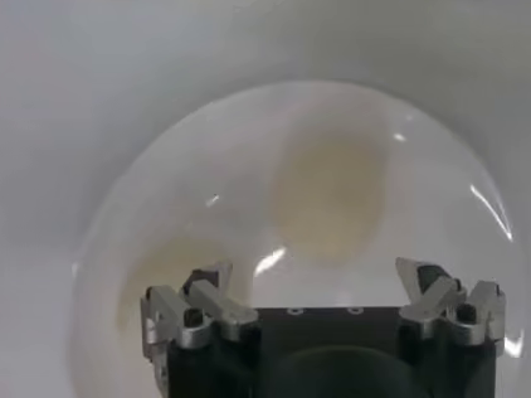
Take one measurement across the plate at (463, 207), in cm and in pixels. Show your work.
Real span ≈ 29.2 cm
Edge pixels: (82, 258), (500, 201)
Span in the image = √((500 - 82)² + (258 - 201)²) = 422 px
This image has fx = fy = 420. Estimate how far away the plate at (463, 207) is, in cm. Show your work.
Distance = focal length · real span / span in the image = 420 · 29.2 / 422 = 29.1 cm
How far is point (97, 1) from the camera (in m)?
0.27
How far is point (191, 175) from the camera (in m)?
0.27
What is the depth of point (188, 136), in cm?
26.5
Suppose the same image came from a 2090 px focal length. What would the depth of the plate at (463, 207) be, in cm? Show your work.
Distance = focal length · real span / span in the image = 2090 · 29.2 / 422 = 144.6 cm
